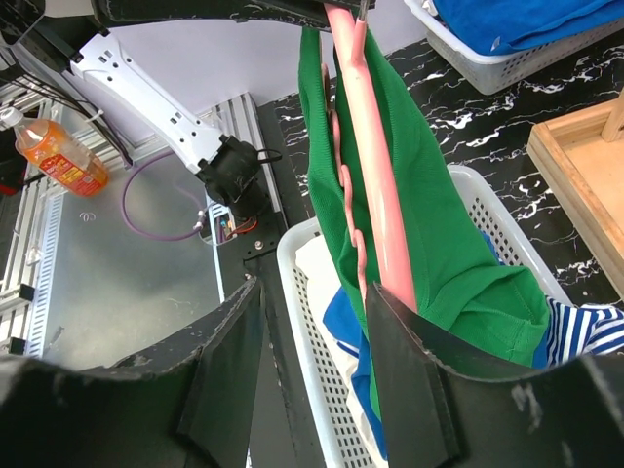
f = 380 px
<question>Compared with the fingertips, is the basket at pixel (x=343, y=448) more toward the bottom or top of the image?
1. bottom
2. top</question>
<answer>1.</answer>
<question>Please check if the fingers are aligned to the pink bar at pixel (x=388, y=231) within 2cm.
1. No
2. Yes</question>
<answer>1.</answer>
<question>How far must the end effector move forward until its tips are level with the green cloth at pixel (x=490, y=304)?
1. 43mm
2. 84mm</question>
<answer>2.</answer>
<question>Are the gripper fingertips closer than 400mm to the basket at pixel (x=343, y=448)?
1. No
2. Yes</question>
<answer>2.</answer>
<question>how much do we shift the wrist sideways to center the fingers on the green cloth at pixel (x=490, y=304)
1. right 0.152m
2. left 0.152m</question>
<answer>1.</answer>
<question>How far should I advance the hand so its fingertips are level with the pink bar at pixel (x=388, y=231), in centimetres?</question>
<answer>1.1cm.</answer>
